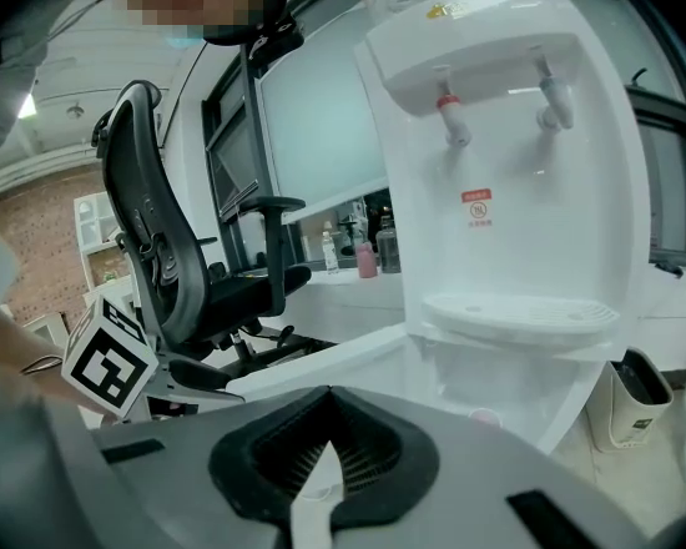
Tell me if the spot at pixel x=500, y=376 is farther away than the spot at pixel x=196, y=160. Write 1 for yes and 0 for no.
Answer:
0
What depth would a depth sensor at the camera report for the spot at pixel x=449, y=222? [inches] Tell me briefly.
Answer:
The camera is 8.3 in from the spot at pixel x=449, y=222.
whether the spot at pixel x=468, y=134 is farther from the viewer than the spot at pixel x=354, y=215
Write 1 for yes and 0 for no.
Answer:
0
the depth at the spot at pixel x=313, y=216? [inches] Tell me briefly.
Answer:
Close to 48.8 in.
